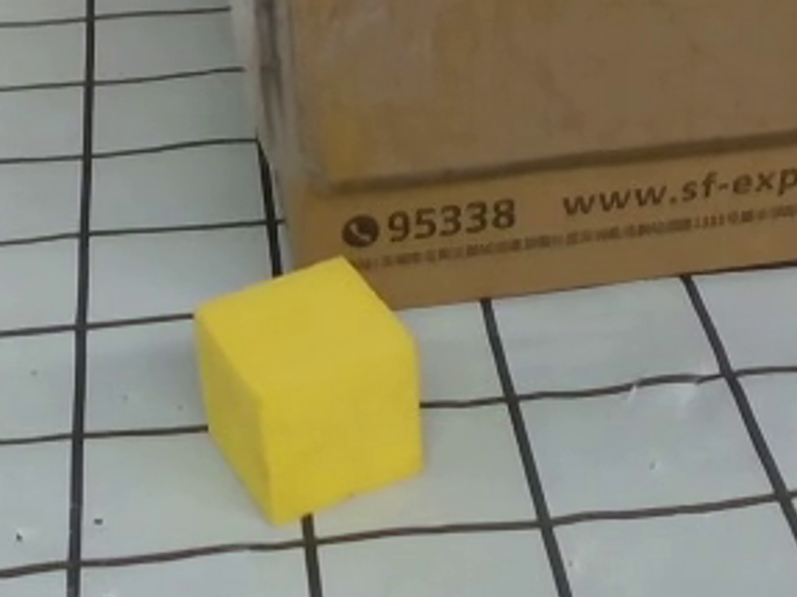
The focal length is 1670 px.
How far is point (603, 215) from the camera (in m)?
0.391
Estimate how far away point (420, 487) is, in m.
0.361
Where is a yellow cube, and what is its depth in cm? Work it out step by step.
Location: (306, 362)
Opposite edges: (277, 282), (350, 494)
Apparent size = sqrt((350 - 277)^2 + (494 - 282)^2) = 224 px
Real size ≈ 4.8 cm
Depth = focal length * real size / apparent size = 1670 * 4.8 / 224 = 35.8 cm
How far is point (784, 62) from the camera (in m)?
0.366
